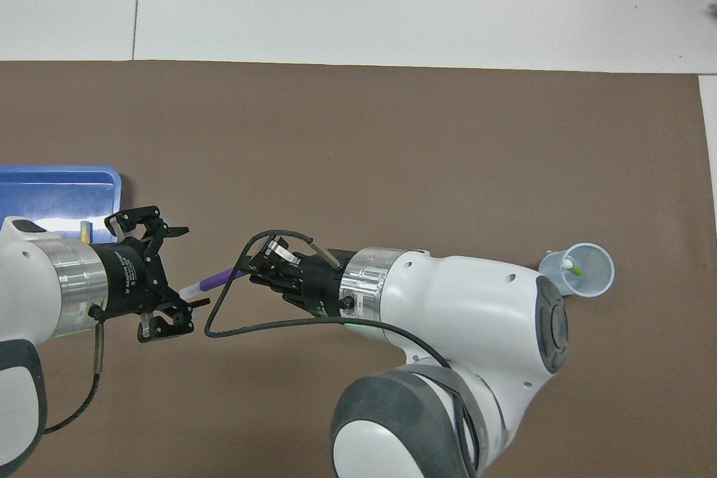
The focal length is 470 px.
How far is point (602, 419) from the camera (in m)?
0.846
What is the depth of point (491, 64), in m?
0.936
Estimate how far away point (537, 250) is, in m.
0.888
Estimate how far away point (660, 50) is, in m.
0.937
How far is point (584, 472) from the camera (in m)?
0.826
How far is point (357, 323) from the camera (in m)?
0.423
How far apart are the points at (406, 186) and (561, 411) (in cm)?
49.8
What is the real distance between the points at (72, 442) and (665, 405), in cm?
106.3
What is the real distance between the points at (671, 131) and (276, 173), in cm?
78.8
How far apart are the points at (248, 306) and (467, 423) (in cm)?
58.9
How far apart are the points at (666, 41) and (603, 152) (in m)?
0.269
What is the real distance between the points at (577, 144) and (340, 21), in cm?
53.3
